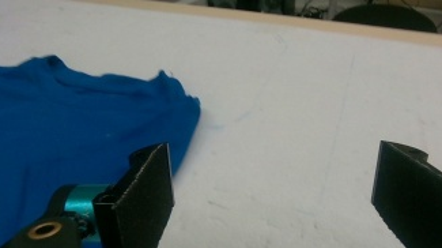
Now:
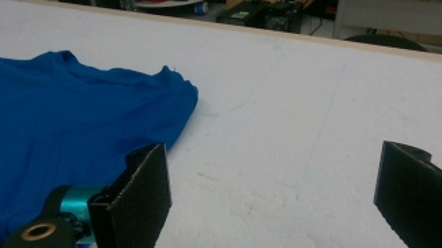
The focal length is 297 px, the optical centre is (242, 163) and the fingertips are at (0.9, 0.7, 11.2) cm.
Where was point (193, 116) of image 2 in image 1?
[197, 132]
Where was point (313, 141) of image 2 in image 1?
[327, 155]
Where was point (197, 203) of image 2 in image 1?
[210, 239]
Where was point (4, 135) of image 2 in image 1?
out of view
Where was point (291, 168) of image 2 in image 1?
[307, 190]
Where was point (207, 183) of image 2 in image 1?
[218, 213]
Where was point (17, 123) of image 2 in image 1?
[6, 146]
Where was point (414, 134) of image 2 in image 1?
[433, 141]
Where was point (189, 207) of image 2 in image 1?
[202, 244]
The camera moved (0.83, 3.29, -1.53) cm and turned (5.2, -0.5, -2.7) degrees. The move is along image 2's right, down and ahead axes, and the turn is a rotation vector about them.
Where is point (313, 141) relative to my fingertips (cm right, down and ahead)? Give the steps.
In image 1: (327, 155)
Lens distortion: small
With the camera's turn undone = (327, 155) rotated by (-5.2, 0.5, 2.7) degrees = (330, 186)
Shift in y = 186 - 141 = 45 px
Pixels from centre = 186 - 163 = 23 px
Depth = (focal length × move down - pixels from centre × move ahead) / shift = (297 × 3.29 - 23 × (-1.53)) / 45 = (977.13 - (-35.19)) / 45 = 1012.32 / 45 = 22.5 cm
Right of the camera = (x - centre x) × depth / focal length = (313 - 242) × 22.5 / 297 = 5.4 cm
Down from the camera = (y - centre y) × depth / focal length = (141 - 163) × 22.5 / 297 = -1.7 cm
From the fingertips = (right, down, depth) - fingertips = (5.4, -1.7, 22.5) - (0.9, 0.7, 11.2) = (4.5, -2.4, 11.3) cm
Would the fingertips close on that exact spot? no
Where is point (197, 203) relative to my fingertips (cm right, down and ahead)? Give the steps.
In image 1: (210, 239)
Lens distortion: small
With the camera's turn undone = (210, 239) rotated by (-5.2, 0.5, 2.7) degrees = (207, 267)
Shift in y = 267 - 203 = 64 px
Pixels from centre = 267 - 163 = 104 px
Depth = (focal length × move down - pixels from centre × move ahead) / shift = (297 × 3.29 - 104 × (-1.53)) / 64 = (977.13 - (-159.12)) / 64 = 1136.25 / 64 = 17.8 cm
Right of the camera = (x - centre x) × depth / focal length = (197 - 242) × 17.8 / 297 = -2.7 cm
Down from the camera = (y - centre y) × depth / focal length = (203 - 163) × 17.8 / 297 = 2.4 cm
From the fingertips = (right, down, depth) - fingertips = (-2.7, 2.4, 17.8) - (0.9, 0.7, 11.2) = (-3.6, 1.7, 6.6) cm
Would the fingertips close on that exact spot? no
